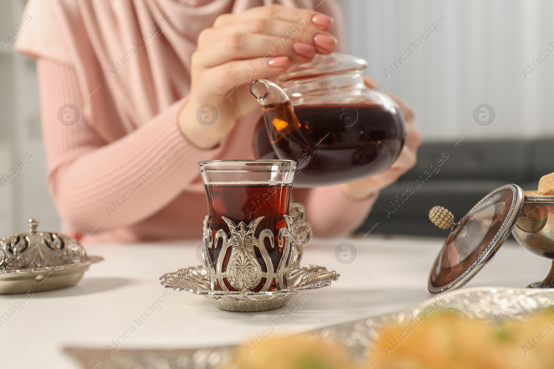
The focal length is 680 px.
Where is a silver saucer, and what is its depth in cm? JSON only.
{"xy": [249, 297], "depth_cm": 42.4}
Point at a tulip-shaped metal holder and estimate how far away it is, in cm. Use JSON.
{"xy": [245, 252], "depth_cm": 43.4}
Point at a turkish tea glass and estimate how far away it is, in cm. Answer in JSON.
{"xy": [247, 222], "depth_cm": 44.0}
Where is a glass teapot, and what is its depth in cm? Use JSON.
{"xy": [328, 121], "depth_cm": 53.9}
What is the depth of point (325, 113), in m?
0.540
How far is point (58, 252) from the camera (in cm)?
49.9
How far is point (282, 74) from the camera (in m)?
0.578
